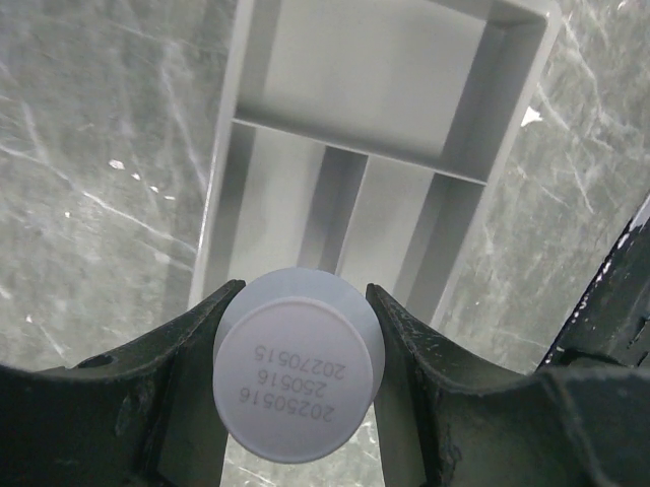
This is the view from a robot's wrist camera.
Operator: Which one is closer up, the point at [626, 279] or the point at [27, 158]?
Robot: the point at [27, 158]
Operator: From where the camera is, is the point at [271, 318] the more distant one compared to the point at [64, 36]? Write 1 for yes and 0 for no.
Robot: 0
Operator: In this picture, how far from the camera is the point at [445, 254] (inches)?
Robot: about 9in
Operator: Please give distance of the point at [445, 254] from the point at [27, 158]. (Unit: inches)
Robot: about 9in
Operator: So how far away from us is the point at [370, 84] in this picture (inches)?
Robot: about 8in
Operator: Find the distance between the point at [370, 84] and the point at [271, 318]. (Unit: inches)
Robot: about 6in
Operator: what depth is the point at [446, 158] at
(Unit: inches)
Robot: about 9in
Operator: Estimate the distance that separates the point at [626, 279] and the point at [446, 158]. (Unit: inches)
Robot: about 7in
